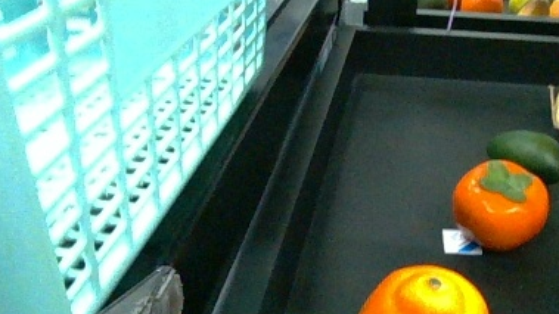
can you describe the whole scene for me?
a light teal basket with a grid of holes takes up the left side, next to a dark ledge. on the right there's a black surface with a shiny persimmon, another round orange fruit and something dark green and rounded. more colorful items are partly visible along the top edge.
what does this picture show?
a pale teal plastic basket sits on the left, with a persimmon, another orange fruit and a dark green item on a black surface to the right.
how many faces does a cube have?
a cube has six faces.
How much lateral travel brings the tool tip in line with the teal basket at column 70, row 75? Roughly is fine.
Left 11 centimeters.
What's the distance from my viewpoint to the teal basket at column 70, row 75? Roughly is fine.
About 21 centimeters.
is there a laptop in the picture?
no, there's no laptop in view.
